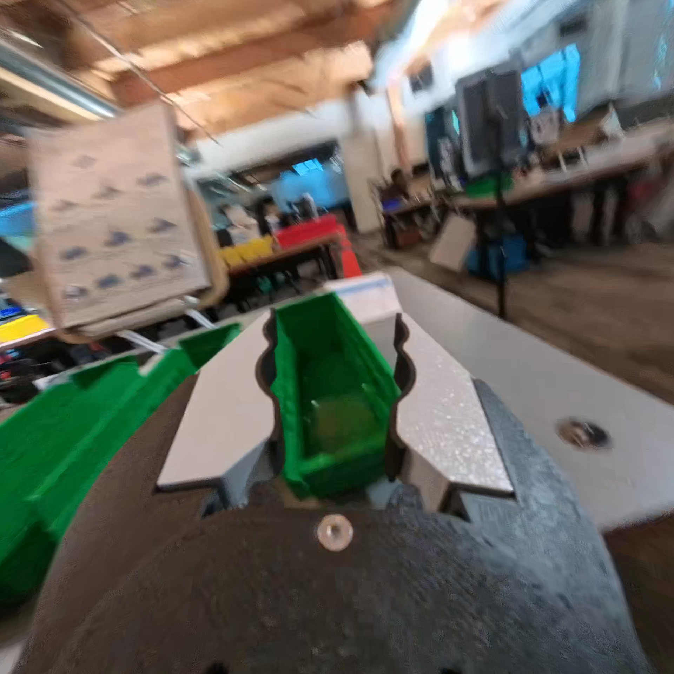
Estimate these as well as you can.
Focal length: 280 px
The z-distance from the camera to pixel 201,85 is one hundred seventy-two inches.
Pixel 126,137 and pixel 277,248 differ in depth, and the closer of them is pixel 126,137.
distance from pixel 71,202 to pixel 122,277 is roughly seven inches
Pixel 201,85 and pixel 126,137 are two hundred thirteen inches apart.
